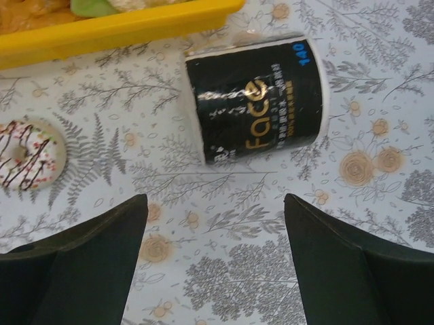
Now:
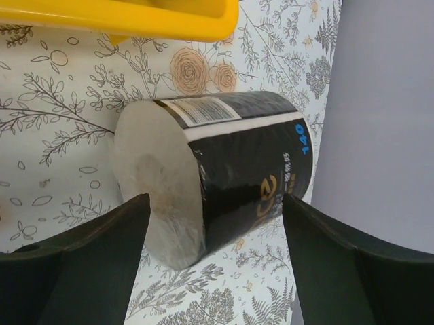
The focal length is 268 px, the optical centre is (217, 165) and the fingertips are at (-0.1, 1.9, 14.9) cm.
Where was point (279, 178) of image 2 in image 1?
[268, 83]
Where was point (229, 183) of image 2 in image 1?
[213, 83]
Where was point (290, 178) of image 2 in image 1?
[284, 84]
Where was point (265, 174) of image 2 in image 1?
[250, 79]
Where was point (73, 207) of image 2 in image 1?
[168, 141]
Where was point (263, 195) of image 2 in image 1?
[249, 93]
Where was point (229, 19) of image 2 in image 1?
out of view
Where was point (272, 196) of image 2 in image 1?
[264, 98]
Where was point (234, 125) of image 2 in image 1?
[226, 51]
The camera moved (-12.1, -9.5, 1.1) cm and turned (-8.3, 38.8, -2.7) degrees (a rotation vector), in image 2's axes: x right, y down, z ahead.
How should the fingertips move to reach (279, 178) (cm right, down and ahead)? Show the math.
Match in image 1: (268, 83)
Lens distortion: small
With the camera's turn undone = (268, 83) rotated by (8.3, -38.8, 2.7) degrees = (77, 23)
Shift in x = 77 - 279 = -202 px
Pixels from centre = 77 - 217 = -140 px
Depth = (focal length · move right - pixels from centre · move ahead) / shift = (268 · (-12.1) - (-140) · 1.1) / (-202) = (-3242.8 - (-154)) / (-202) = -3088.8 / (-202) = 15.3 cm
Right of the camera = (x - centre x) · depth / focal length = (279 - 217) · 15.3 / 268 = 3.5 cm
Down from the camera = (y - centre y) · depth / focal length = (178 - 165) · 15.3 / 268 = 0.7 cm
From the fingertips = (right, down, depth) - fingertips = (3.5, 0.7, 15.3) - (-0.1, 1.9, 14.9) = (3.6, -1.2, 0.4) cm
Would the fingertips close on that exact spot? maybe
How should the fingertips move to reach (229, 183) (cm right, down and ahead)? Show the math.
Match in image 1: (213, 83)
Lens distortion: small
With the camera's turn undone = (213, 83) rotated by (8.3, -38.8, 2.7) degrees = (-7, -2)
Shift in x = -7 - 229 = -236 px
Pixels from centre = -7 - 217 = -224 px
Depth = (focal length · move right - pixels from centre · move ahead) / shift = (268 · (-12.1) - (-224) · 1.1) / (-236) = (-3242.8 - (-246.4)) / (-236) = -2996.4 / (-236) = 12.7 cm
Right of the camera = (x - centre x) · depth / focal length = (229 - 217) · 12.7 / 268 = 0.6 cm
Down from the camera = (y - centre y) · depth / focal length = (183 - 165) · 12.7 / 268 = 0.9 cm
From the fingertips = (right, down, depth) - fingertips = (0.6, 0.9, 12.7) - (-0.1, 1.9, 14.9) = (0.7, -1.0, -2.2) cm
Would the fingertips close on that exact spot? no
